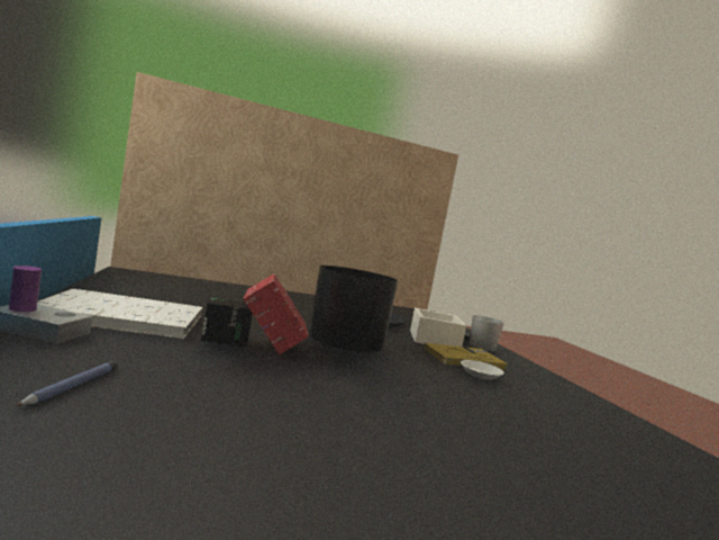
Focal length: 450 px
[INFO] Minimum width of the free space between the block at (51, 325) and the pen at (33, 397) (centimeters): 9.5cm
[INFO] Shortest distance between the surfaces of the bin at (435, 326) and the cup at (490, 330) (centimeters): 2.9cm
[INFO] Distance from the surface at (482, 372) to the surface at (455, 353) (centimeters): 9.8cm
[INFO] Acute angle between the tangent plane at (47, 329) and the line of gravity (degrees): 1°
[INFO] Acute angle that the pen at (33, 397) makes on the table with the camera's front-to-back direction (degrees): 6°
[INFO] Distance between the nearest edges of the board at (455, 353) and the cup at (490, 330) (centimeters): 5.1cm
